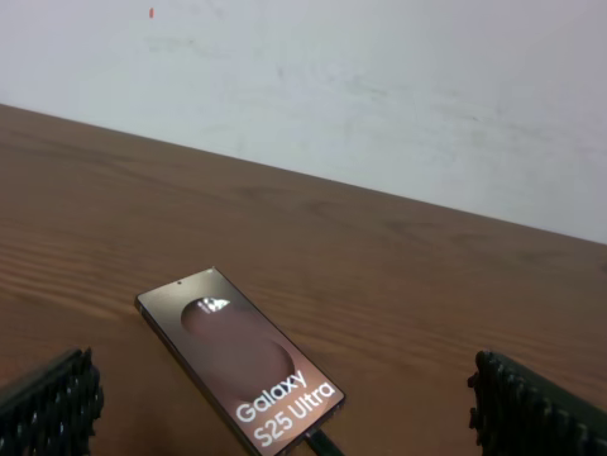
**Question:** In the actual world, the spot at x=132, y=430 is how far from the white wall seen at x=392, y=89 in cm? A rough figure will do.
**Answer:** 49

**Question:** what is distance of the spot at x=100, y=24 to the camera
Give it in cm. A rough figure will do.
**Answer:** 50

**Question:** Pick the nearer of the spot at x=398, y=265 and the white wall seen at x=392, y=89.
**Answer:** spot at x=398, y=265

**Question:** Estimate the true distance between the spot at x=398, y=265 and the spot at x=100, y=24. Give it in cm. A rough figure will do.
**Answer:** 46

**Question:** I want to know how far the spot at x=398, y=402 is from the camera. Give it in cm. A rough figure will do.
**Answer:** 31

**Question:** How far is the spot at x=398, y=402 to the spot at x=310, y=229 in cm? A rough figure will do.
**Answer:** 23

